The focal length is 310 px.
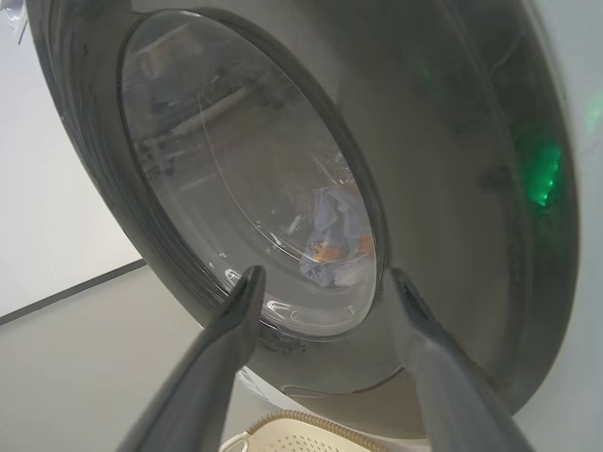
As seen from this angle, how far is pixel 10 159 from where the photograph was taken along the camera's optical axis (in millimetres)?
1208

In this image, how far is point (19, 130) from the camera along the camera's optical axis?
3.923 ft

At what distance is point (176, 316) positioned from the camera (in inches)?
37.82

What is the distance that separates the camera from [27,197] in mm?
1297

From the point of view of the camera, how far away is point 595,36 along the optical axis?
7.9 cm

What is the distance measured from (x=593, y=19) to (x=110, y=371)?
1051 millimetres

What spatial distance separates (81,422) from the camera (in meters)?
0.70

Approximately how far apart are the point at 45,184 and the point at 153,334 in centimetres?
90.6

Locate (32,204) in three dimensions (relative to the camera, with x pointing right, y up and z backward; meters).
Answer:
(-1.139, 0.092, -1.310)

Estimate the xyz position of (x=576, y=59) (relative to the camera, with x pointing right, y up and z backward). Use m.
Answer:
(0.082, 0.050, -0.083)

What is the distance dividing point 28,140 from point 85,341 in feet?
2.72

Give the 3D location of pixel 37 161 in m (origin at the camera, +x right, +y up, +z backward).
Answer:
(-1.068, 0.261, -1.246)

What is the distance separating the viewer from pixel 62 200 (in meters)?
1.33

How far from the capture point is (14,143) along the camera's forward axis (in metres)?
1.19

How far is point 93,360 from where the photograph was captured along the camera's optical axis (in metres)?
0.90

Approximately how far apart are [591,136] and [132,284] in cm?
148.1
